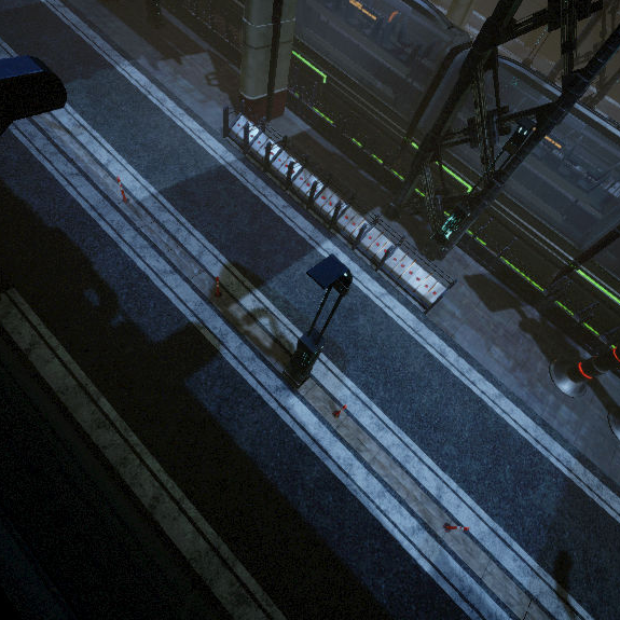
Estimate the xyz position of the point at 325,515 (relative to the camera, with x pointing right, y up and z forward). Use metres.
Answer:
(0.38, -5.02, 8.25)

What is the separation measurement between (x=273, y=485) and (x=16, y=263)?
9291mm

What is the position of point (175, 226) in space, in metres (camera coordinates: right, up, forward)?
(-4.45, 2.73, 11.72)

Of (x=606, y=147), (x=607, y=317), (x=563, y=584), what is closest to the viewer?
(x=563, y=584)

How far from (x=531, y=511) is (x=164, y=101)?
64.4ft

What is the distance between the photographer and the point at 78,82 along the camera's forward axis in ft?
47.1

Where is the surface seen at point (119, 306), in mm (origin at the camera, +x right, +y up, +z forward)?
(-5341, 71, 9926)

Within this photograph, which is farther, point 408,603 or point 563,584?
point 563,584

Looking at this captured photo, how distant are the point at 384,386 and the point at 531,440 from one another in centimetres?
493

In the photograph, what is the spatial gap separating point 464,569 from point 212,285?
1026cm

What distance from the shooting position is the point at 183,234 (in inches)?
458

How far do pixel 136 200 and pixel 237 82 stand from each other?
882cm

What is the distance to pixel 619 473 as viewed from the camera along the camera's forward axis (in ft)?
34.0

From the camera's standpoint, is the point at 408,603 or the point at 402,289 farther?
the point at 402,289

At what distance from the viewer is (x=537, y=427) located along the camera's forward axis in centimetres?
1063

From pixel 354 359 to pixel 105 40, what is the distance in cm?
1808

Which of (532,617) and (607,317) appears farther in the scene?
(607,317)

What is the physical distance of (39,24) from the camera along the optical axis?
15725mm

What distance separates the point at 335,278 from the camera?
478 cm

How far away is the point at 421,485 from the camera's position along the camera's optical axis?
9065 millimetres

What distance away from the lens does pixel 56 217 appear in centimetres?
1099

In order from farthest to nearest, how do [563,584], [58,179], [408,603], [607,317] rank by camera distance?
1. [607,317]
2. [58,179]
3. [563,584]
4. [408,603]

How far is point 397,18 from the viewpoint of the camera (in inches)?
565
